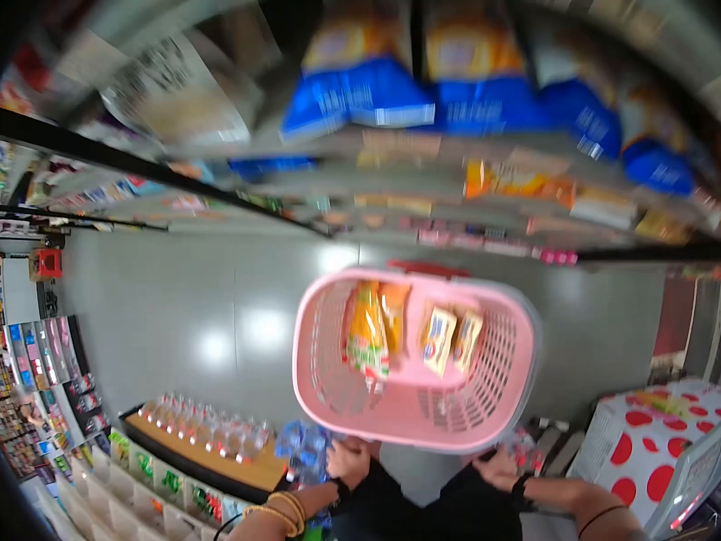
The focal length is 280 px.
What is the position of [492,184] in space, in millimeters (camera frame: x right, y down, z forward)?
(173, -113, 323)

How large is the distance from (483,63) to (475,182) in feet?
0.722

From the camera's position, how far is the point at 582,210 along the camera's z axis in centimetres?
31.4

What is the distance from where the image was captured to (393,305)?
0.634 metres

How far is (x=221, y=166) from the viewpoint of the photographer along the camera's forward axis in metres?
0.398

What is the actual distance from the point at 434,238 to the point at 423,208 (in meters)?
0.378

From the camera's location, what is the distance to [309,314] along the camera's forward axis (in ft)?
1.497

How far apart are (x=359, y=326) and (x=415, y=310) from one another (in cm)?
13.6

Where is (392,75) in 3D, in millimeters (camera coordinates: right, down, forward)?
(18, -124, 144)

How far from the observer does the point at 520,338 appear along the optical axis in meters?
0.406

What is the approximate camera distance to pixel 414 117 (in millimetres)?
156

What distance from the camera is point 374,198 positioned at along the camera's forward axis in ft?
1.703

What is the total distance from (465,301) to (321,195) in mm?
401

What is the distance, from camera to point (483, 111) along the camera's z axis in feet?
0.499

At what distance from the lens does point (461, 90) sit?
0.484 ft

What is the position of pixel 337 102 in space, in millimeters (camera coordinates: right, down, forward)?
(-17, -114, 164)
